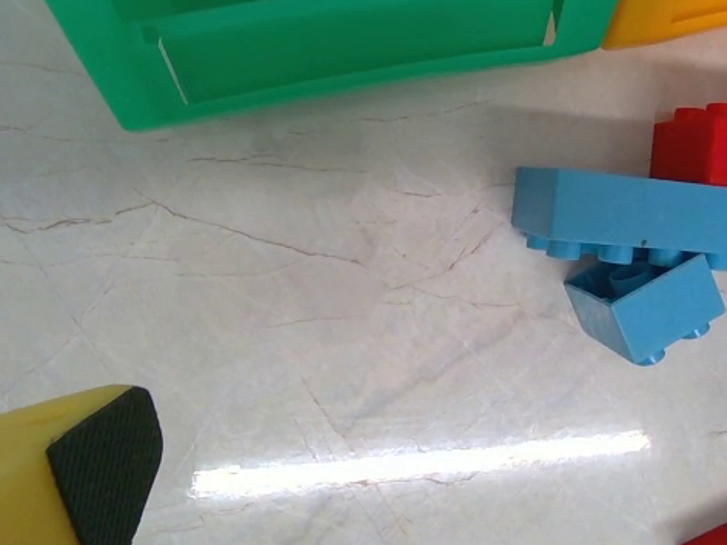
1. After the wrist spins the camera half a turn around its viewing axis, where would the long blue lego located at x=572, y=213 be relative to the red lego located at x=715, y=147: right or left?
Right.
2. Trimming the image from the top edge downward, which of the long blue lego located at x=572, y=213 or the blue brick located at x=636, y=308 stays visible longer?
The blue brick.
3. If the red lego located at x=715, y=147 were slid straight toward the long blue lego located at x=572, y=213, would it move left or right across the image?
Left.
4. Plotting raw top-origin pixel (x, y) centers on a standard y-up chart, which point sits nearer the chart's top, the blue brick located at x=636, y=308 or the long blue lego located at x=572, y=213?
The blue brick.
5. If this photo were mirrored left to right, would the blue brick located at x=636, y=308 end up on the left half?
Yes.
